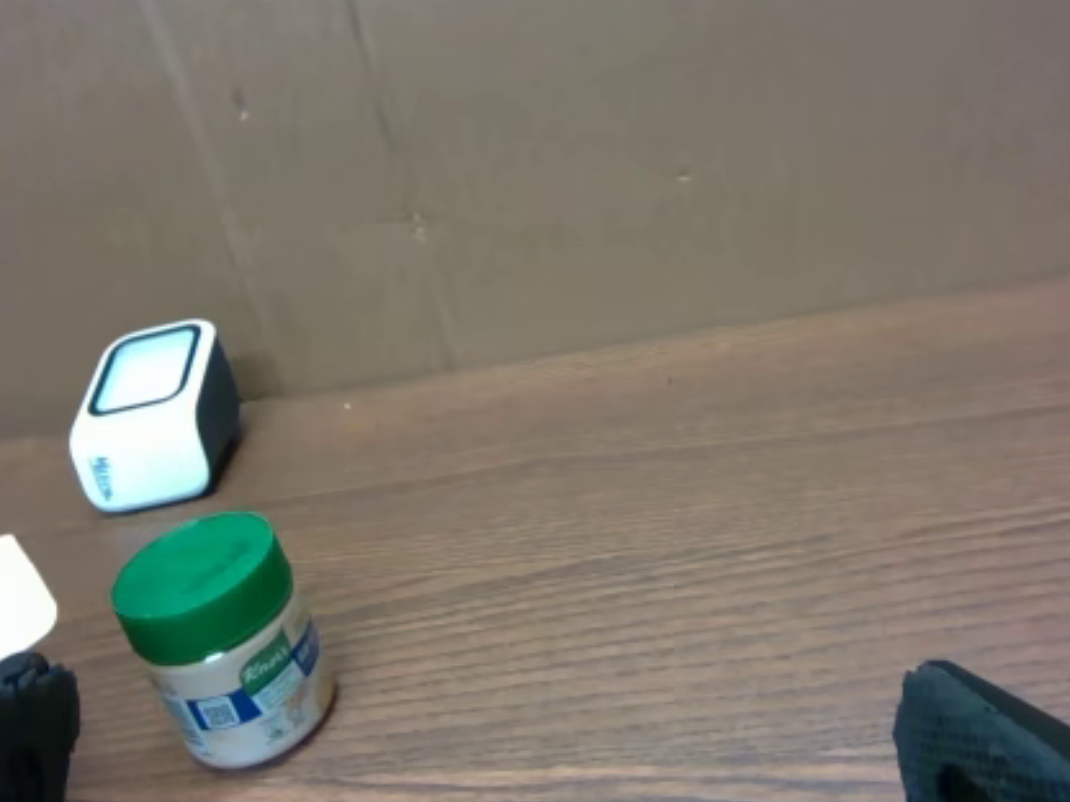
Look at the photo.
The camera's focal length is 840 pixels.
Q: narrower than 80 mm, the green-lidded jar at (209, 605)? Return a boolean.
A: true
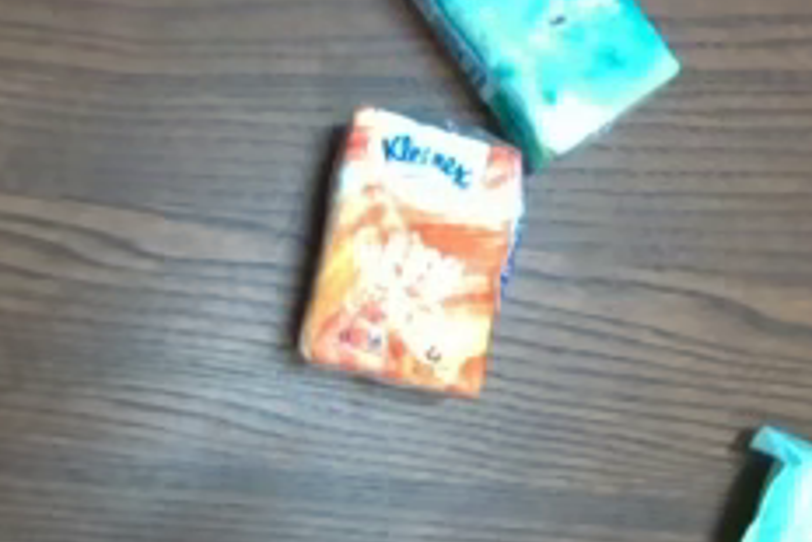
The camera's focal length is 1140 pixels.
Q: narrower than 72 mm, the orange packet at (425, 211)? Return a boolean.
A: true
